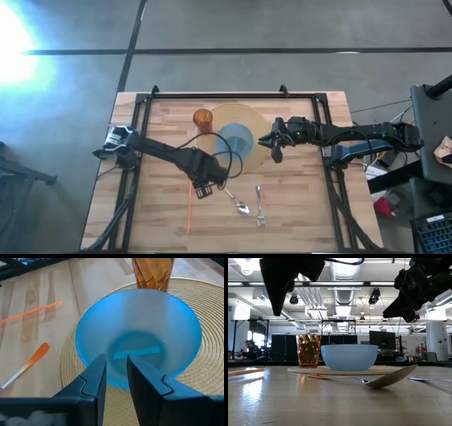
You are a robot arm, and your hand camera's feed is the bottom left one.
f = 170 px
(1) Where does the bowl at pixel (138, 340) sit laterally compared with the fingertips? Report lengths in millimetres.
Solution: For the fingers to line up with the bowl at pixel (138, 340), the hand should shift 50mm right.
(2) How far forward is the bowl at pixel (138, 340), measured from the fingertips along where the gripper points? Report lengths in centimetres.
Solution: The forward distance from the fingertips along the approach axis to the bowl at pixel (138, 340) is 18.3cm.
